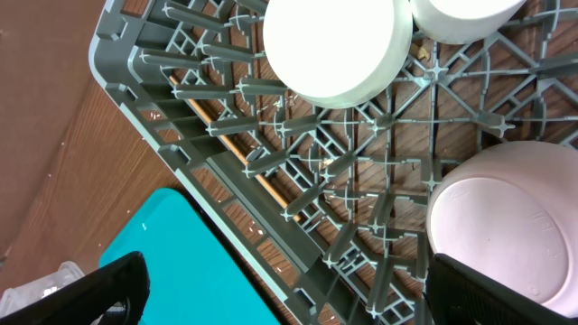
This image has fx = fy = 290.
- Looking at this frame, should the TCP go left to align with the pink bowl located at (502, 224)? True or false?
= False
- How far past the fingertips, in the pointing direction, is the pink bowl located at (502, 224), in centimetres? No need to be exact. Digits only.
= 7
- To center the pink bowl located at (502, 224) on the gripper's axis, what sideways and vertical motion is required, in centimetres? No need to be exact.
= right 13, down 4
